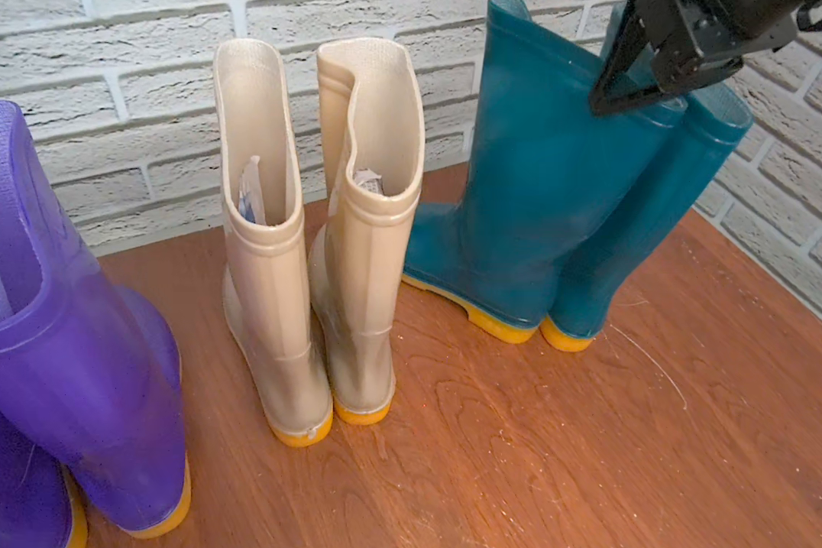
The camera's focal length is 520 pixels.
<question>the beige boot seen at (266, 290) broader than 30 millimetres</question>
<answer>Yes.</answer>
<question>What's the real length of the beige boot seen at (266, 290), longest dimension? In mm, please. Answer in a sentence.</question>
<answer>It measures roughly 293 millimetres.</answer>
